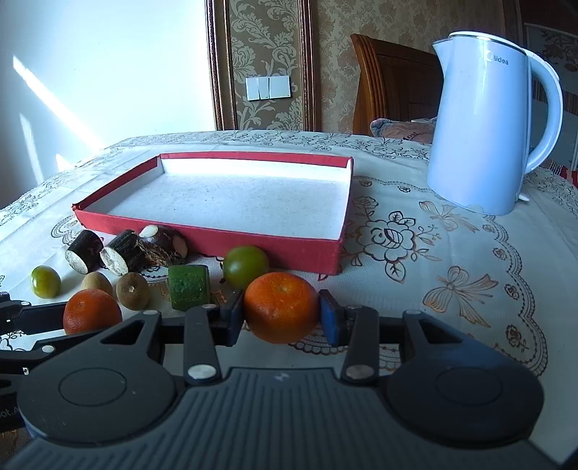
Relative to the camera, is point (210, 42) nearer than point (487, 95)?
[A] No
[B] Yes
A

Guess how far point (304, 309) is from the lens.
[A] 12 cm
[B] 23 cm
A

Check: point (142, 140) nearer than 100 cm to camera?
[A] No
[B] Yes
B

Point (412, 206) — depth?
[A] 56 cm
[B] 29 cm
B

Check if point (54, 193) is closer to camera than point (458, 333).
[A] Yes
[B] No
B

